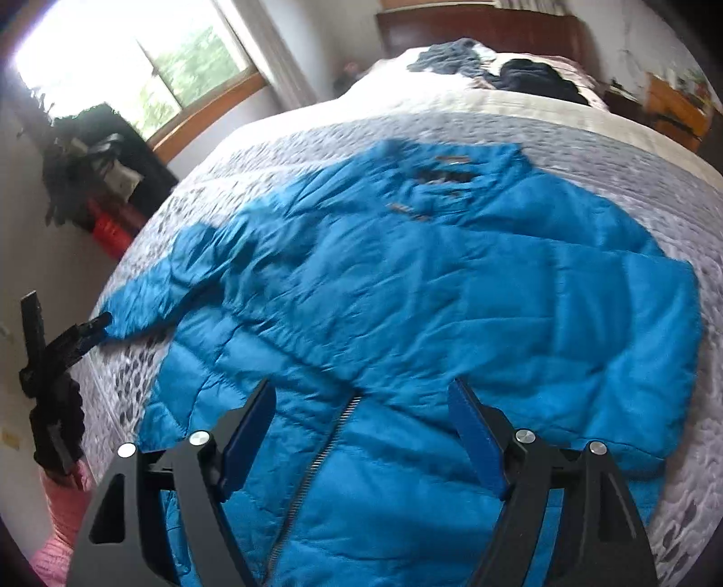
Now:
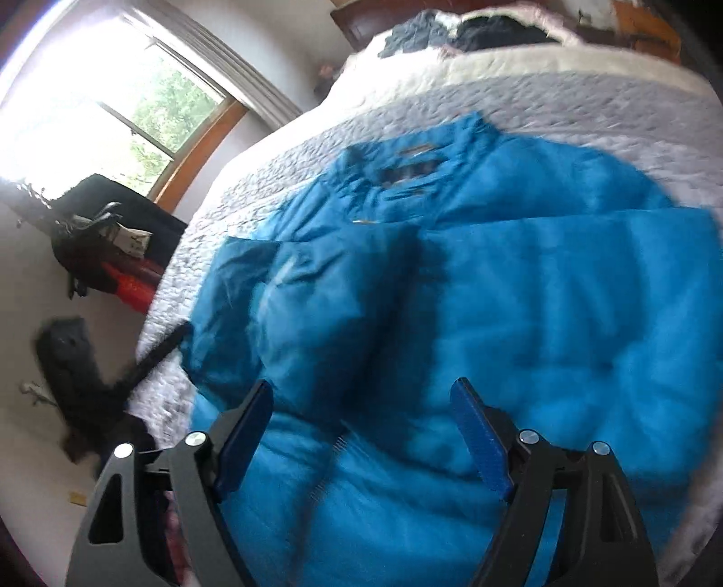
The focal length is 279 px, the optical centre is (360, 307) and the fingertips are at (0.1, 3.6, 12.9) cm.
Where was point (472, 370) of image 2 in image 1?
[491, 348]
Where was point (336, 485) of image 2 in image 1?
[344, 451]
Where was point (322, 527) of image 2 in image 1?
[323, 498]
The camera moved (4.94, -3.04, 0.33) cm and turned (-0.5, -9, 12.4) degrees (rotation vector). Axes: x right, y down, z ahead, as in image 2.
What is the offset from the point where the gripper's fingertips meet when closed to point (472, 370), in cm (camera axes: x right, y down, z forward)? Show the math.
In image 1: (491, 348)
Lens distortion: too large to triangulate
Depth ~ 13.7 cm
Right of the camera ~ 6.0 cm
Down from the camera ~ 3.4 cm
From the fingertips = (right, down, depth) - fingertips = (6.0, 3.4, 13.7) - (0.1, 3.6, 12.9) = (5.9, -0.2, 0.8) cm
Would closing now pinch that exact spot? no
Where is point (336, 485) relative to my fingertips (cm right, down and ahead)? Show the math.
In image 1: (344, 451)
Lens distortion: large, but it has little effect on this depth
Corrected for the turn = (344, 451) rotated by (0.5, 9, -12.4) degrees = (419, 445)
Parallax in x = 419 - 336 = 83 px
Pixels from centre = 419 - 360 = 59 px
Depth = (focal length * move right - pixels from centre * move ahead) / parallax = (279 * 4.94 - 59 * 0.33) / 83 = (1378.26 - 19.47) / 83 = 1358.79 / 83 = 16.4 cm
Right of the camera ~ -1.6 cm
Down from the camera ~ 12.4 cm
From the fingertips = (right, down, depth) - fingertips = (-1.6, 12.4, 16.4) - (0.1, 3.6, 12.9) = (-1.7, 8.8, 3.5) cm
Would closing now pinch that exact spot? no
